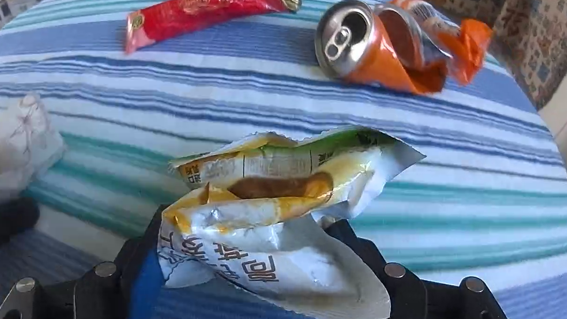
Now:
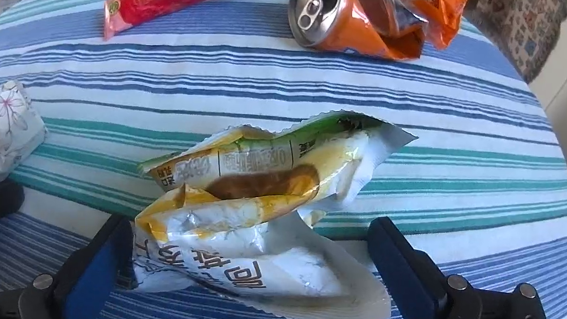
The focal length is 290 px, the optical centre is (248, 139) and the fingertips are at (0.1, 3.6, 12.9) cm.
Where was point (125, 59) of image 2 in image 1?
[147, 78]
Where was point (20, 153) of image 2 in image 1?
[37, 170]
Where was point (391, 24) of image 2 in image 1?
[416, 57]
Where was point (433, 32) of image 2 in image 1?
[456, 68]
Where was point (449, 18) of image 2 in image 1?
[473, 54]
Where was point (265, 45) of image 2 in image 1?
[291, 73]
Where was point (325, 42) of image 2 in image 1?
[351, 74]
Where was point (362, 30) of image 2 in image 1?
[389, 63]
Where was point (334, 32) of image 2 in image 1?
[361, 66]
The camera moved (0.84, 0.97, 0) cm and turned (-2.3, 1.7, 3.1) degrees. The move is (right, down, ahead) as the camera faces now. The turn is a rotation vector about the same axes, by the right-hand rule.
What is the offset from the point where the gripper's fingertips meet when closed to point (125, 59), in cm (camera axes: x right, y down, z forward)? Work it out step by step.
Match in image 1: (147, 78)
Lens distortion: too large to triangulate
Depth: about 17.6 cm
Right of the camera: about -8.2 cm
Down from the camera: about -5.4 cm
Offset = (right, down, depth) - fingertips = (-8.2, -5.4, 17.6) - (0.1, 3.6, 12.9) = (-8.3, -9.0, 4.7) cm
Between the fingers? no
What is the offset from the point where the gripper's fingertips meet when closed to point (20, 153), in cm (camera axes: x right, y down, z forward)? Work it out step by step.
Match in image 1: (37, 170)
Lens distortion: too large to triangulate
Depth: about 11.7 cm
Right of the camera: about -11.9 cm
Down from the camera: about 0.7 cm
Offset = (right, down, depth) - fingertips = (-11.9, 0.7, 11.7) - (0.1, 3.6, 12.9) = (-12.0, -2.9, -1.2) cm
Between the fingers? no
